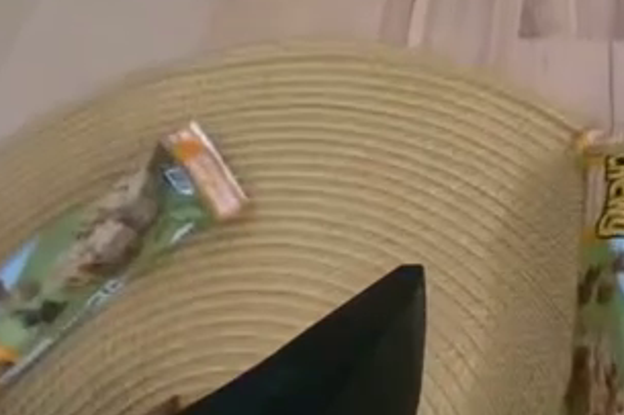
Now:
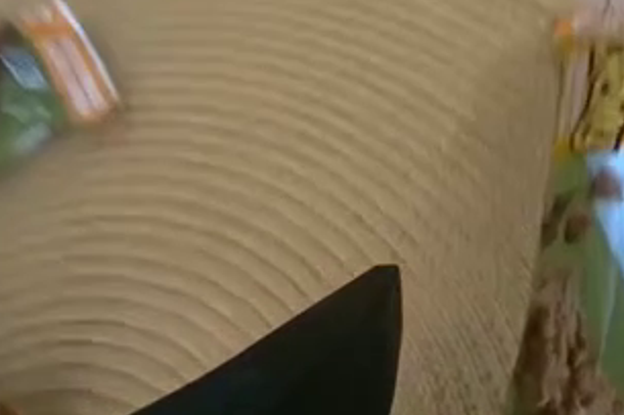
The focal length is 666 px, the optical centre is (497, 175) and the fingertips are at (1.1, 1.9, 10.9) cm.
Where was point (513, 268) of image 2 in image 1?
[556, 320]
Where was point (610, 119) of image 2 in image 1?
out of view
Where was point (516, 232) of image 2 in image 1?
[557, 293]
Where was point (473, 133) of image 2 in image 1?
[518, 221]
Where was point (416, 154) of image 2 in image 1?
[476, 237]
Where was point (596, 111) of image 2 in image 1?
[613, 208]
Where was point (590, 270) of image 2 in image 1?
[616, 322]
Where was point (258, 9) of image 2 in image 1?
[344, 125]
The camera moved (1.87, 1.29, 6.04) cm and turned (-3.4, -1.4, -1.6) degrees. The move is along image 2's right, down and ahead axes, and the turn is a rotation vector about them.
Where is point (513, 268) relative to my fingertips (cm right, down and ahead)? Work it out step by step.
In image 1: (556, 320)
Lens distortion: small
Without the rotation = (556, 320) rotated by (3.4, 1.4, 1.6) degrees = (568, 281)
Disparity in x = 568 - 513 = 55 px
Pixels from centre = 568 - 497 = 71 px
Depth = (focal length * move right - pixels from centre * move ahead) / disparity = (666 * 1.87 - 71 * 6.04) / 55 = (1245.42 - 428.84) / 55 = 816.58 / 55 = 14.8 cm
Right of the camera = (x - centre x) * depth / focal length = (513 - 497) * 14.8 / 666 = 0.4 cm
Down from the camera = (y - centre y) * depth / focal length = (268 - 175) * 14.8 / 666 = 2.1 cm
Offset = (right, down, depth) - fingertips = (0.4, 2.1, 14.8) - (1.1, 1.9, 10.9) = (-0.7, 0.2, 3.9) cm
Is that point where the fingertips would close? no
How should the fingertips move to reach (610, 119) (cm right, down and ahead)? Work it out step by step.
In image 1: out of view, so can't triangulate
Depth ~ 13.9 cm
Right of the camera = (x - centre x) * depth / focal length = (610 - 497) * 13.9 / 666 = 2.4 cm
Down from the camera = (y - centre y) * depth / focal length = (119 - 175) * 13.9 / 666 = -1.2 cm
Offset = (right, down, depth) - fingertips = (2.4, -1.2, 13.9) - (1.1, 1.9, 10.9) = (1.3, -3.1, 3.0) cm
Is that point where the fingertips would close? no
